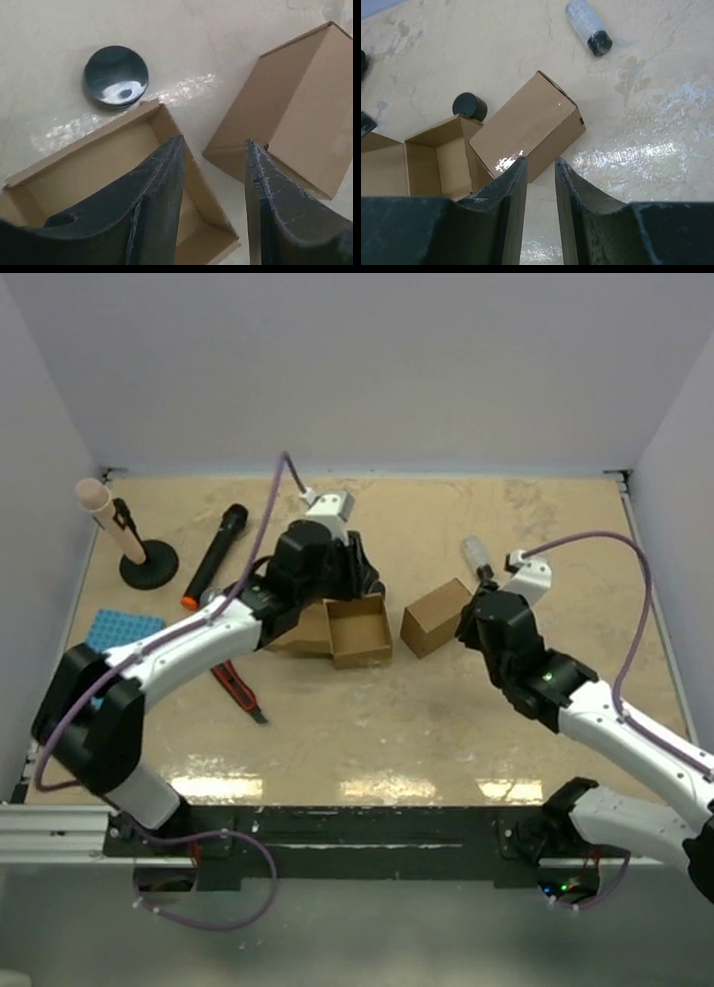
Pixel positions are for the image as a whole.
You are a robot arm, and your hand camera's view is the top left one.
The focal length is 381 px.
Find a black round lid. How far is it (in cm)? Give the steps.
Pixel: (116, 77)
Edges: (84, 78), (148, 78)
Apparent size = 148 - 84 = 64 px
Real size ≈ 4.4 cm
Distance from the camera = focal length · real size / apparent size = 381 · 4.4 / 64 = 26.2 cm
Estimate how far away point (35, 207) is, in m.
0.249
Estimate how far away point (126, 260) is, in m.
0.067
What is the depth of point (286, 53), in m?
0.310
